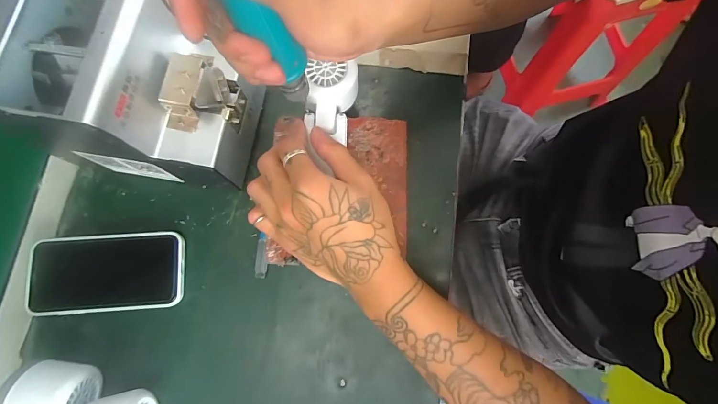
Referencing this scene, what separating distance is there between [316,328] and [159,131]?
233 millimetres

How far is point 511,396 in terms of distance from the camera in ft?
0.85

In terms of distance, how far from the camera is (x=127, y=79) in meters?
0.26

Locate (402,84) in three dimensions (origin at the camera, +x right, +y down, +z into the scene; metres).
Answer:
(0.049, -0.135, 0.402)

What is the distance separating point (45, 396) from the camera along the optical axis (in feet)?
0.96

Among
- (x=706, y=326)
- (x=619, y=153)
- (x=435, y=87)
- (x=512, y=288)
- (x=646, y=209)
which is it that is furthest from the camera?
(x=512, y=288)

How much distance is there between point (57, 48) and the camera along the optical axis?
270 millimetres

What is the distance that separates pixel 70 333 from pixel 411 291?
33.9 cm

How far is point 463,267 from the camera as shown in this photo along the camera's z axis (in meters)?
0.53

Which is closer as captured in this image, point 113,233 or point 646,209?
point 646,209

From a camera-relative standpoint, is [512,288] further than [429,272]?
Yes

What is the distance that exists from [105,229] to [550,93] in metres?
1.12

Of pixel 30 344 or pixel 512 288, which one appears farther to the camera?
pixel 512 288

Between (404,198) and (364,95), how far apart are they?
0.456 ft

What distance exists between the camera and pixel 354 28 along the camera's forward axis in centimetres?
21.5

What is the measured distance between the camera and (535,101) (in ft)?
3.46

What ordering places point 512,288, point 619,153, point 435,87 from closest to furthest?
1. point 619,153
2. point 435,87
3. point 512,288

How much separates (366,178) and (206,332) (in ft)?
0.75

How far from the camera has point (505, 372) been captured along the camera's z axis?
264 mm

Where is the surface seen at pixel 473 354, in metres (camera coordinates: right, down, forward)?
(0.086, 0.115, 0.264)

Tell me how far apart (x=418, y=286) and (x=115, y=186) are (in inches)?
13.24

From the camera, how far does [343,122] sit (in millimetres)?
326

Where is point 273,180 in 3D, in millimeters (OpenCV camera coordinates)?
(-68, -17, 282)
